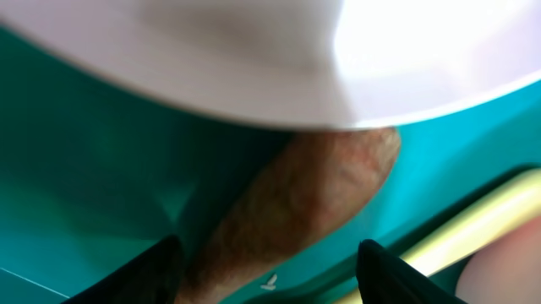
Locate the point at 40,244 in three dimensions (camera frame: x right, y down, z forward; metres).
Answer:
(-0.085, 0.034, 0.100)

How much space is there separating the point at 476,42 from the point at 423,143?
1.28 inches

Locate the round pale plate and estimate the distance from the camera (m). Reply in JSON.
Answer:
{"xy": [253, 58], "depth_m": 0.073}

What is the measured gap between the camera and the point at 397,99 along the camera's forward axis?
0.07 meters

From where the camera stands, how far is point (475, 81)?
7.3cm

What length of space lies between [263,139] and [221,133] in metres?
0.01

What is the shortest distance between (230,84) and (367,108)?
0.117ft

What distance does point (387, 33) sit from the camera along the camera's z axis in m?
0.07

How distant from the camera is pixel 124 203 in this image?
94 millimetres

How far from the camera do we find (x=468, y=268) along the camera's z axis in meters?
0.12

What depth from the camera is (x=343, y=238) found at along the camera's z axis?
110mm

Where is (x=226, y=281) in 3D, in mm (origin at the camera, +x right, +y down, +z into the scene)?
(-15, 43, 92)

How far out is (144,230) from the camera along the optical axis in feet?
0.33

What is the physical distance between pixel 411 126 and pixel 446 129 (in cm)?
1.3

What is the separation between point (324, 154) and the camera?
7.1 cm

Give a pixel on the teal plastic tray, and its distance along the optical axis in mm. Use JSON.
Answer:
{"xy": [84, 169], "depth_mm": 86}

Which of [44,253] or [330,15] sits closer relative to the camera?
[330,15]
